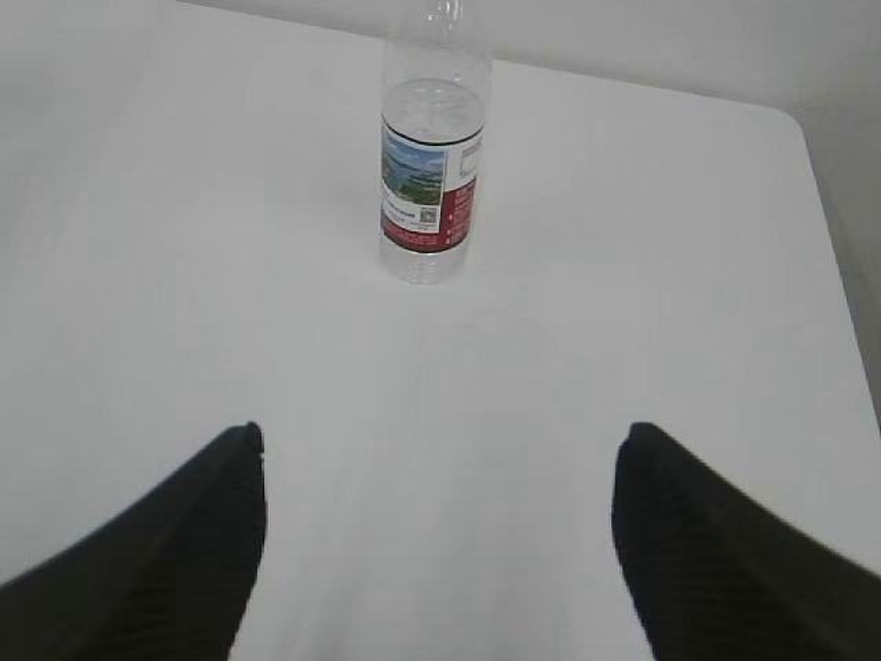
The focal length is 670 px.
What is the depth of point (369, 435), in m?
0.40
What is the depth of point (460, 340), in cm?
44.7
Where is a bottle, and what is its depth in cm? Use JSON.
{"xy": [438, 55], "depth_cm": 35.5}
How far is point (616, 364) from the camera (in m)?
0.45
